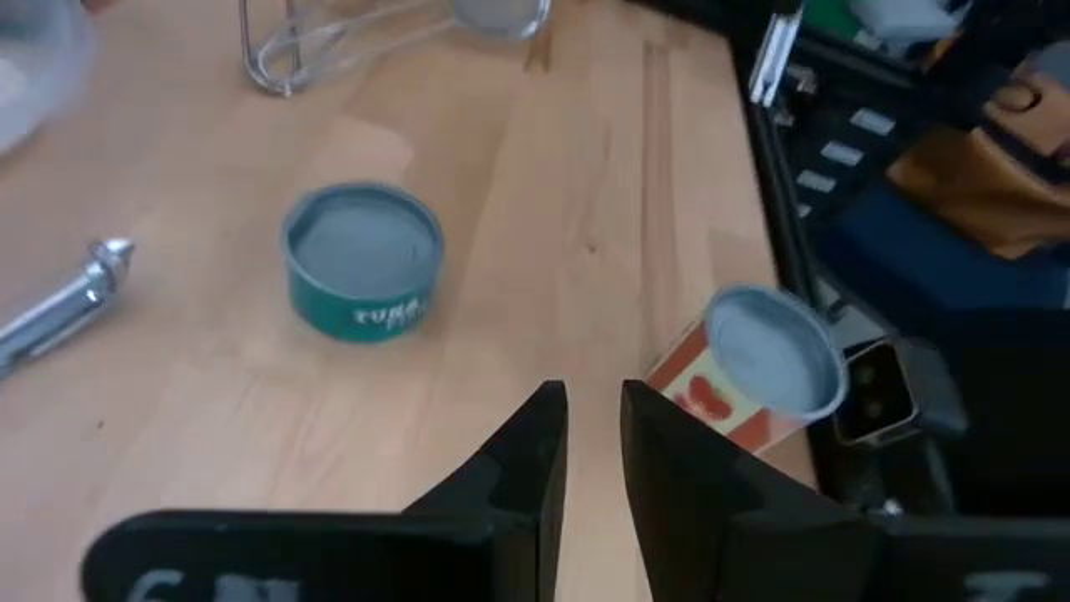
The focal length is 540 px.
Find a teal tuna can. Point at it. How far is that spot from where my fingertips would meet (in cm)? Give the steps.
Where the fingertips would meet: pixel (590, 400), depth ≈ 11.0 cm
Teal tuna can: pixel (361, 233), depth ≈ 23.2 cm
Forward = object depth − fingertip depth = 23.2 − 11.0 = 12.2 cm
Right of the fingertips ≈ -8.6 cm
Down from the fingertips ≈ -5.0 cm
Distance = √(forward² + right² + down²) = √(12.2² + (-8.6)² + (-5.0)²) = 15.7 cm
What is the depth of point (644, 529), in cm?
8.7
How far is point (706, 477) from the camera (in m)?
0.066
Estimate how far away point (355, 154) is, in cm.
29.7
